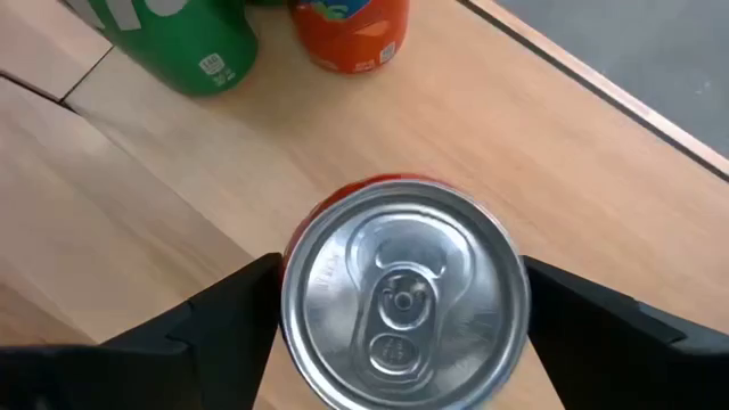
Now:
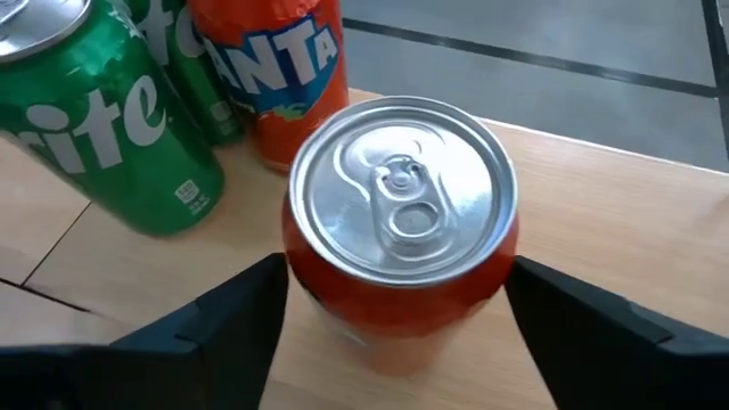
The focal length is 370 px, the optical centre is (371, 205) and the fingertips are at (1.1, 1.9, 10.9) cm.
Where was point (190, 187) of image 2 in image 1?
[215, 60]
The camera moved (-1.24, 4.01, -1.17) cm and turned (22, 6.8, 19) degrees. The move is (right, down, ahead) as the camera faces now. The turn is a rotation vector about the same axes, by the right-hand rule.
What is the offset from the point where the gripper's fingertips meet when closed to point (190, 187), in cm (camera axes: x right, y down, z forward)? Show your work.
Same point in image 1: (215, 60)
Lens distortion: small
With the camera's turn undone = (215, 60) rotated by (-22, -6.8, -19) degrees = (153, 268)
Disparity in y = 268 - 187 = 81 px
Pixels from centre = 268 - 205 = 63 px
Depth = (focal length * move down - pixels from centre * move ahead) / disparity = (370 * 4.01 - 63 * (-1.17)) / 81 = (1483.7 - (-73.71)) / 81 = 1557.41 / 81 = 19.2 cm
Right of the camera = (x - centre x) * depth / focal length = (190 - 371) * 19.2 / 370 = -9.4 cm
Down from the camera = (y - centre y) * depth / focal length = (187 - 205) * 19.2 / 370 = -0.9 cm
From the fingertips = (right, down, depth) - fingertips = (-9.4, -0.9, 19.2) - (1.1, 1.9, 10.9) = (-10.5, -2.8, 8.3) cm
Between the fingers? no
